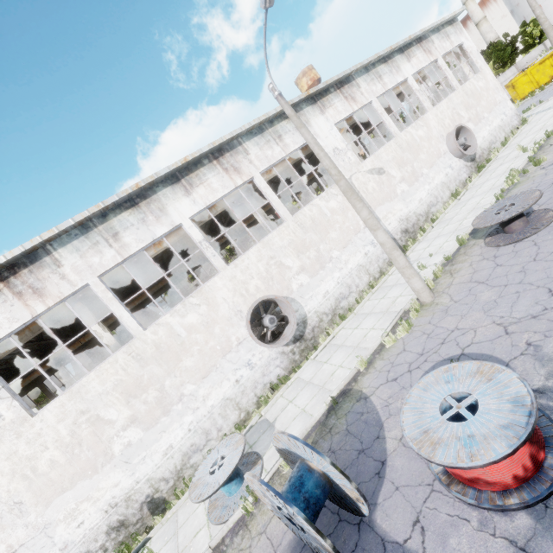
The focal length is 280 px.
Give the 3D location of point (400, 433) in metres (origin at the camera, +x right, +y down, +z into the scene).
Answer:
(2.70, 3.42, 6.03)

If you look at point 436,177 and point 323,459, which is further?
point 436,177

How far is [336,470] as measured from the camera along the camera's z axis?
4.46m

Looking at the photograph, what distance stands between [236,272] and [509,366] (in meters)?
9.33

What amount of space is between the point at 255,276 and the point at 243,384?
14.9 feet

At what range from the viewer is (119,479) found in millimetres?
9414

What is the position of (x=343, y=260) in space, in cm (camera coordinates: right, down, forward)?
(341, -81, 1408)

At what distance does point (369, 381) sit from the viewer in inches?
322

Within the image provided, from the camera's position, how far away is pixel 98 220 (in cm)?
1048

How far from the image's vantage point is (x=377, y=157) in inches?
632

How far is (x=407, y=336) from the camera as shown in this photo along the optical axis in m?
8.80

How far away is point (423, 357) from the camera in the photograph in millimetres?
7516

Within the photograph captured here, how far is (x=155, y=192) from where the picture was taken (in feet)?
37.3

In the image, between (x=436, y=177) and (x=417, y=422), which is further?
(x=436, y=177)

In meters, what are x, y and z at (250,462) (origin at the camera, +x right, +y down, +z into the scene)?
(-0.83, 5.84, 8.67)

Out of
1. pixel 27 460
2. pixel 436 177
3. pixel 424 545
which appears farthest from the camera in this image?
pixel 436 177

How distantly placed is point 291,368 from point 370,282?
6.06 metres

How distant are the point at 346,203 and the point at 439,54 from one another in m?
15.3

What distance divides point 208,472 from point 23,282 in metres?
8.71

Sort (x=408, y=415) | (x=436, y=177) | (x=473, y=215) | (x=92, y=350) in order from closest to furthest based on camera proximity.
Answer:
(x=408, y=415) → (x=473, y=215) → (x=436, y=177) → (x=92, y=350)

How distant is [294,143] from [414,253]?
27.7ft

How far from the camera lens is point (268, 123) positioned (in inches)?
545
